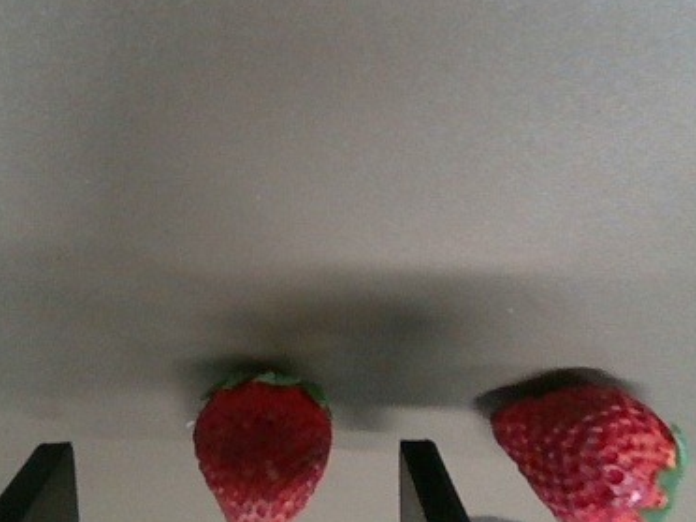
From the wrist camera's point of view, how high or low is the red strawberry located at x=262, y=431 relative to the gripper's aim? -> up by 1.2 cm
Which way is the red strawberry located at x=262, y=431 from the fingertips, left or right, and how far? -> right by 0.6 cm
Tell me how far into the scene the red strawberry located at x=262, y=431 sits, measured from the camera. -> 15.5 cm
